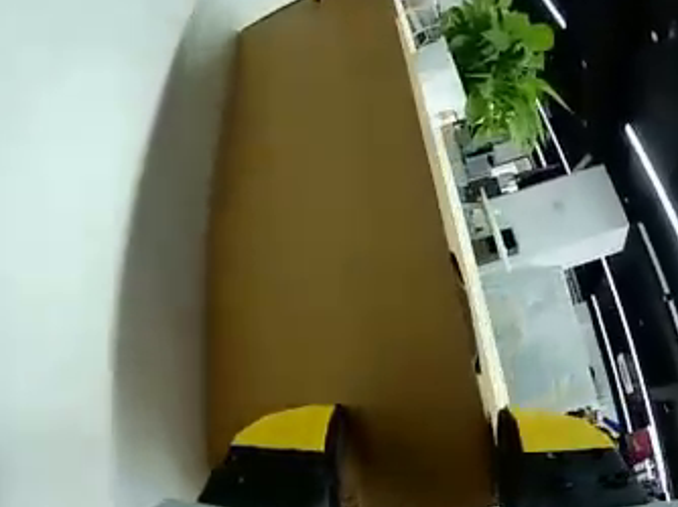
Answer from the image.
Let me know whether the surface at column 445, row 372 is farther from the camera than 5 cm.
Yes.

Find the distance between the surface at column 51, row 236 and the camera.
About 11.8 cm.

the surface at column 530, row 203 or the surface at column 329, row 155 nearer to camera
The surface at column 329, row 155.

How far away from the viewer does the surface at column 480, row 414 sit?
About 10.7 cm.

Estimate how far the surface at column 329, row 155 lies from the surface at column 530, row 203 in the physical scene.
About 534.6 cm.

